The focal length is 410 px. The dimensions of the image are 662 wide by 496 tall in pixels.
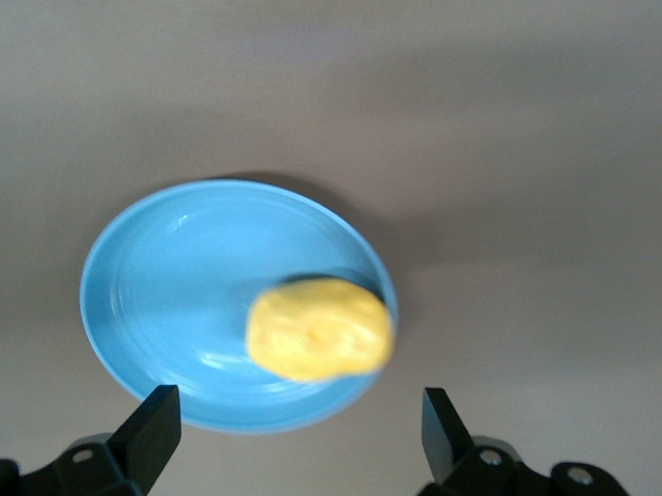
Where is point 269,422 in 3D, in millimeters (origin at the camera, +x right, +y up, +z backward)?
(-47, -133, -313)

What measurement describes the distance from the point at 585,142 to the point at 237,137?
0.20 meters

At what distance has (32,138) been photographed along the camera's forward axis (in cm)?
23.2

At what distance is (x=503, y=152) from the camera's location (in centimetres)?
24.3

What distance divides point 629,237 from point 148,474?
0.30m

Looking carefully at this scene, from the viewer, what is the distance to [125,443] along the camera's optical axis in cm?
11.4

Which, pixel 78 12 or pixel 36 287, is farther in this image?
pixel 36 287

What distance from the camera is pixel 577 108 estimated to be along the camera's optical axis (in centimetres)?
23.3

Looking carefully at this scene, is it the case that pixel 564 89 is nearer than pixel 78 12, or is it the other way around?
pixel 78 12

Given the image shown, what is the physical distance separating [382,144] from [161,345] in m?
0.20

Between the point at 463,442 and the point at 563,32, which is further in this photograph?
the point at 563,32

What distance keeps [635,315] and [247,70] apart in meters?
0.31

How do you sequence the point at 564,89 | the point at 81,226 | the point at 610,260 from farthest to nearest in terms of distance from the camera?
the point at 610,260, the point at 81,226, the point at 564,89

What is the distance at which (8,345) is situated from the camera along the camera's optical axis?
11.64 inches

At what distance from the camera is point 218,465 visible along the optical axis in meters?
0.36

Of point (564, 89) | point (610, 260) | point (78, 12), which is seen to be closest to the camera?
point (78, 12)

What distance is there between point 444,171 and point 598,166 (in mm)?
95

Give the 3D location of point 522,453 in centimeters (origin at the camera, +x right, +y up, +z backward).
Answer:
(16.9, -18.2, -36.2)

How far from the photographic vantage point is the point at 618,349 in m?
0.31

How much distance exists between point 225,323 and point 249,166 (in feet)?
0.36

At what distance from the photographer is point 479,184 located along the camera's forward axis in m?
0.25

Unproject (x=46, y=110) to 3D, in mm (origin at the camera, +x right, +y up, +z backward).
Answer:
(-157, 76, -226)

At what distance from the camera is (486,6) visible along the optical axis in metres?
0.21
